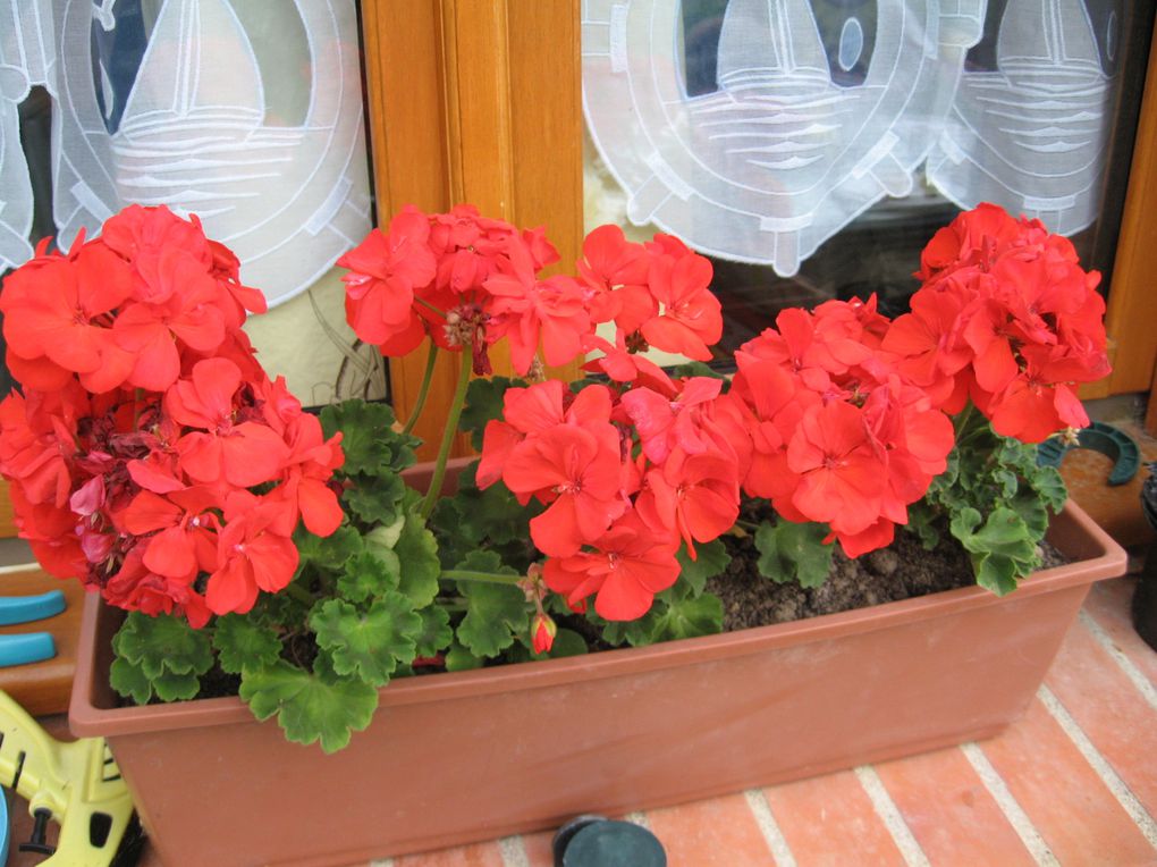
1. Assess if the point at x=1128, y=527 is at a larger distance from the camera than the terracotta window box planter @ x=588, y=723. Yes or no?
Yes
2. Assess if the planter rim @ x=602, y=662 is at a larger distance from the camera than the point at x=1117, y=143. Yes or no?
No
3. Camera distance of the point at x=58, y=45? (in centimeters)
94.3 cm
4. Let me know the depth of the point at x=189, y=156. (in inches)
38.9 in
